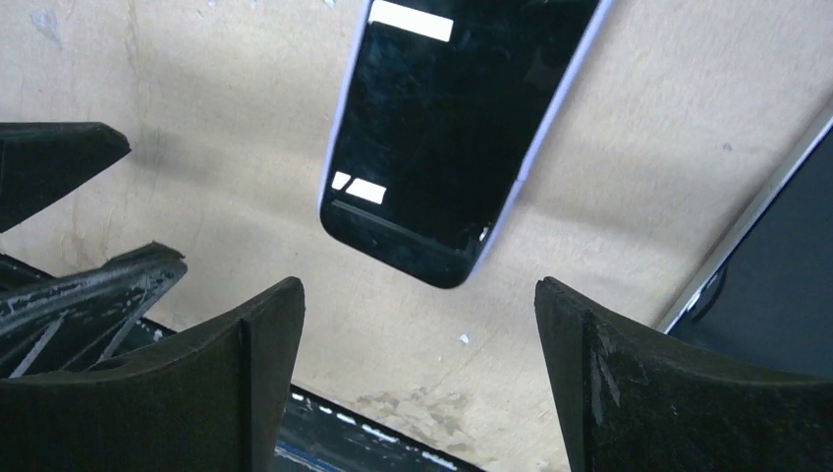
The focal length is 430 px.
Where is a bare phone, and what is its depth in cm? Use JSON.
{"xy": [464, 64], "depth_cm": 14.4}
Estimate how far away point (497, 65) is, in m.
0.141
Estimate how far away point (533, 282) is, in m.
0.192
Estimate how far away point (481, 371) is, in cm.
22.7
